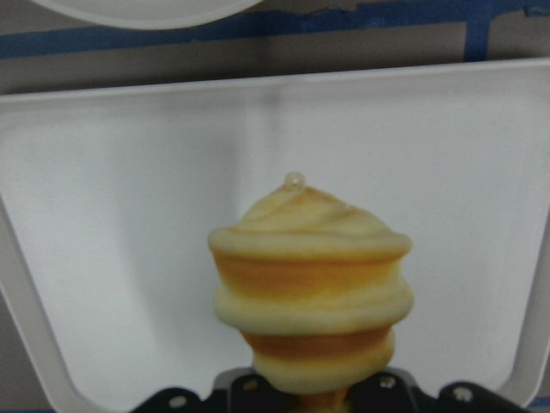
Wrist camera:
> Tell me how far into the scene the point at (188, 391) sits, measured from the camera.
about 10.9 cm
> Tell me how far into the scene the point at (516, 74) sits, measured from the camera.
about 17.5 cm
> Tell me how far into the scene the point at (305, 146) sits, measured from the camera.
about 19.3 cm
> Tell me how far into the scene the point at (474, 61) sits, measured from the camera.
about 17.5 cm
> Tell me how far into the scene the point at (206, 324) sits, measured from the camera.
about 24.0 cm
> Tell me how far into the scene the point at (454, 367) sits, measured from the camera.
about 24.8 cm
